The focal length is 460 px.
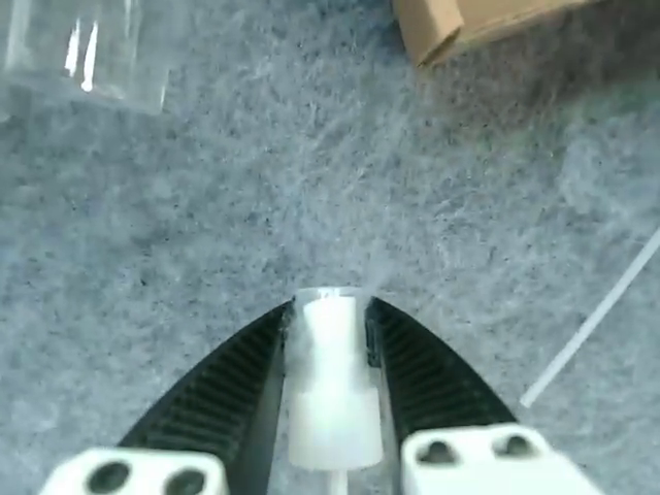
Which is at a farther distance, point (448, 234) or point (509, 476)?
point (448, 234)

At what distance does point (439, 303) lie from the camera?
0.497ft

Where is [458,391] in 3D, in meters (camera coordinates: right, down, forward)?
(0.026, 0.029, 0.093)

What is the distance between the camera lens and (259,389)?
98 mm

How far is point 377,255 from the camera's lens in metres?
0.149

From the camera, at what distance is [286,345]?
127mm

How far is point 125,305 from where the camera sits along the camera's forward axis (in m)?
0.156

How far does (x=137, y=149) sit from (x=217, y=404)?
0.088 meters

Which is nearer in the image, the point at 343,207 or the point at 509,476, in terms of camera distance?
the point at 509,476

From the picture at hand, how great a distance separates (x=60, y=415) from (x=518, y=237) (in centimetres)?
16.9

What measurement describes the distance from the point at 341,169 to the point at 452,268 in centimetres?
4.7

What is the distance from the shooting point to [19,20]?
0.135 metres

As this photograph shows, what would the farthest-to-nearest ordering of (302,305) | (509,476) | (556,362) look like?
(556,362) → (302,305) → (509,476)

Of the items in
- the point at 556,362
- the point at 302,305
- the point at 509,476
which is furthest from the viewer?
the point at 556,362

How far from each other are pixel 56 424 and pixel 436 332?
14.0 cm

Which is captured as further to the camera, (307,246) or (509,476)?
(307,246)

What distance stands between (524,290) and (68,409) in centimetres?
16.3

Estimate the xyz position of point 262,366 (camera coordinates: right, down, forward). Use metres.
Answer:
(-0.015, 0.027, 0.106)

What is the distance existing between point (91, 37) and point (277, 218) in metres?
0.075

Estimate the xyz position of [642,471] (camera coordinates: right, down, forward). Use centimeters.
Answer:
(11.1, 7.9, 16.4)

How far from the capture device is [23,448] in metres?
0.172

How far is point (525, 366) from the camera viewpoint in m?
0.156

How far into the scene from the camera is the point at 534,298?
15.0cm
